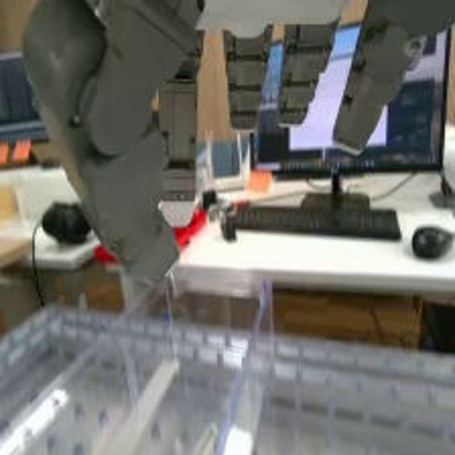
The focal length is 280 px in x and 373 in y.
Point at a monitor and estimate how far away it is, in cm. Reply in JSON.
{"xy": [409, 137], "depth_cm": 75.5}
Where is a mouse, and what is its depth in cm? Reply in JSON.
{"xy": [429, 242], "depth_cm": 53.0}
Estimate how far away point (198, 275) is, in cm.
26.1
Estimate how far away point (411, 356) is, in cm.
24.2
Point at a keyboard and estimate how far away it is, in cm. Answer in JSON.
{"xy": [380, 224], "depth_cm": 66.6}
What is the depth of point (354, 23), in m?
0.79
